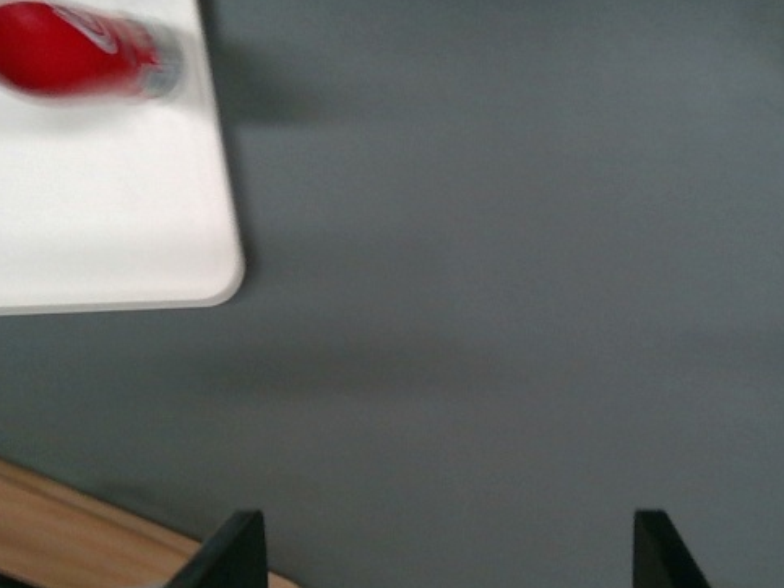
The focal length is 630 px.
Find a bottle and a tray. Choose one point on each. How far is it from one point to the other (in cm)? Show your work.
Bottle: at (62, 52), depth ≈ 31.3 cm
Tray: at (85, 208), depth ≈ 45.4 cm
Offset across the image ≈ 9.7 cm
Depth offset = 45.4 - 31.3 = 14.1 cm
Total distance = sqrt(offset across the image^2 + depth offset^2) = sqrt(9.7^2 + 14.1^2) = 17.1 cm
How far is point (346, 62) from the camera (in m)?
0.423
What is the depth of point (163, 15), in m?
0.412
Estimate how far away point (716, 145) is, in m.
0.440
